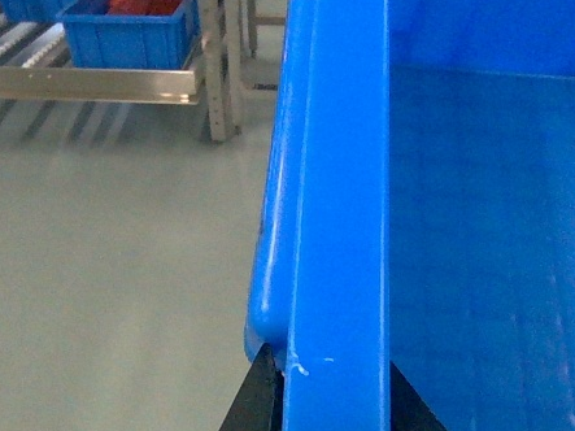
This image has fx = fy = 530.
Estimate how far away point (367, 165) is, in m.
0.087
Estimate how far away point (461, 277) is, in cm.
25.6
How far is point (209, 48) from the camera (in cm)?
153.1
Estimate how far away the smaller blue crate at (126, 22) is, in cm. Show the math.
Physical size ≈ 36.6 cm
Endpoints: (64, 22), (196, 22)
Apparent size = 196 - 64 = 132 px
Depth = focal length × physical size / apparent size = 530 × 36.6 / 132 = 147.0 cm
